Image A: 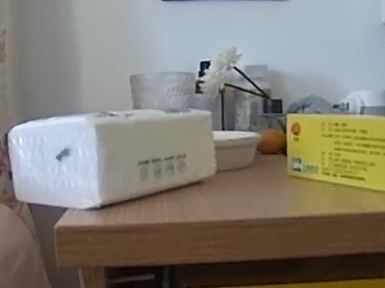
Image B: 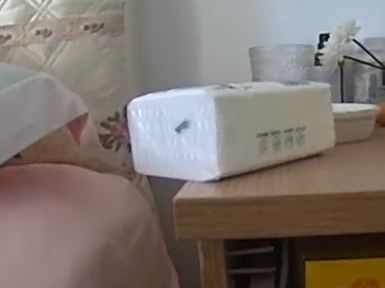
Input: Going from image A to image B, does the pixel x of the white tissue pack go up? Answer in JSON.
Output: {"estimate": "yes"}
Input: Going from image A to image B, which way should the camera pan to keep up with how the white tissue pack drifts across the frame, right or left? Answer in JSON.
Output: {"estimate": "right"}
